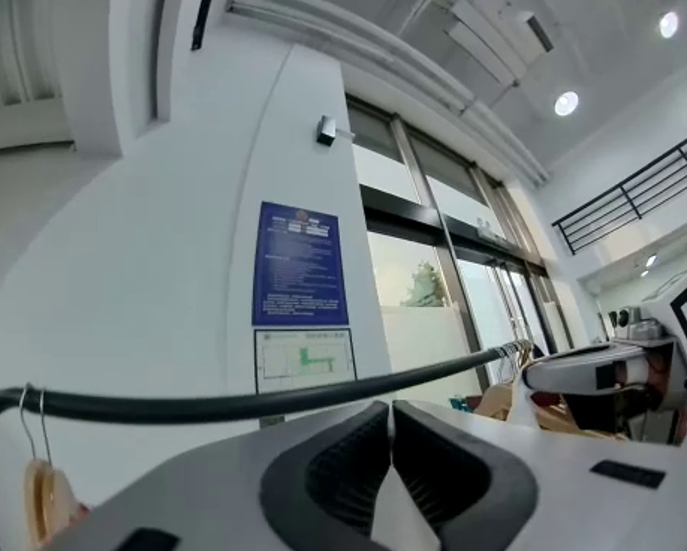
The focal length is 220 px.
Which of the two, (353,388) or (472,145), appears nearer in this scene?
(353,388)

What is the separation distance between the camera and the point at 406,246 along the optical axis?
1.622m

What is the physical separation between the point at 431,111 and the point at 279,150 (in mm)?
2755

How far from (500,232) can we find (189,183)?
10.805ft

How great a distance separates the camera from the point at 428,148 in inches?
112.56

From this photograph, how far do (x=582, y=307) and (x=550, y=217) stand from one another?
2116 mm

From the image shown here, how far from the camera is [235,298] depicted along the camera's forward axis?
629mm

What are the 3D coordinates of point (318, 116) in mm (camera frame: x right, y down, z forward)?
(-182, -957, 1241)

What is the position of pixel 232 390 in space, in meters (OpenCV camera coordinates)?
(-0.288, 0.280, 0.518)

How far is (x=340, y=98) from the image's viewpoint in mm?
1492

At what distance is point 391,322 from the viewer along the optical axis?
3.975ft

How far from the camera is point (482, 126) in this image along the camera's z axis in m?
2.837

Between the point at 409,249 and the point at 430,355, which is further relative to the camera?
the point at 409,249

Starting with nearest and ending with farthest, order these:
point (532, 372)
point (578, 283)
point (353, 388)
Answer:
point (532, 372)
point (353, 388)
point (578, 283)

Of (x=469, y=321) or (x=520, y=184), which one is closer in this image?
(x=469, y=321)

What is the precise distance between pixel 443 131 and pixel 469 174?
2.795 ft

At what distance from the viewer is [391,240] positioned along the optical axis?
1.579 m

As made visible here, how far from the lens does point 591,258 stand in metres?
2.656

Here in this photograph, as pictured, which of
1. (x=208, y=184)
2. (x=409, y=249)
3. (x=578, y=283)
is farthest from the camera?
(x=578, y=283)

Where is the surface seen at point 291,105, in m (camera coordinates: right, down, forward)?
(-0.339, -0.995, 1.190)

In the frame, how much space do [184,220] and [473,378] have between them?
5.582 feet

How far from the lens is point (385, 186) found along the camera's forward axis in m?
1.860

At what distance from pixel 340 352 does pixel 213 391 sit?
0.366m
